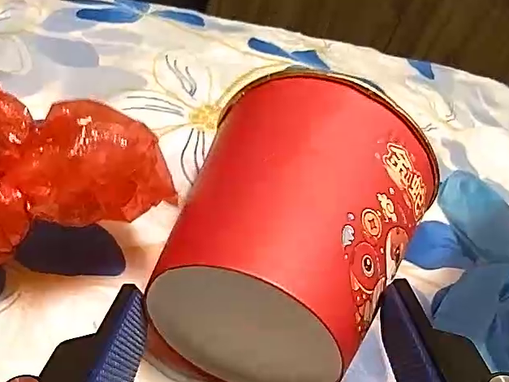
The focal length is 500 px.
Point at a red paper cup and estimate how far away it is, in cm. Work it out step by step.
Pixel: (317, 180)
Opposite edges: (195, 183), (388, 281)
Size in pixels = √((388 − 195)² + (281 − 183)²) = 216 px
Real size ≈ 5.4 cm
Distance = focal length × real size / size in pixels = 500 × 5.4 / 216 = 12.5 cm
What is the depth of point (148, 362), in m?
0.128
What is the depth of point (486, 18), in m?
0.725
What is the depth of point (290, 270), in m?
0.100
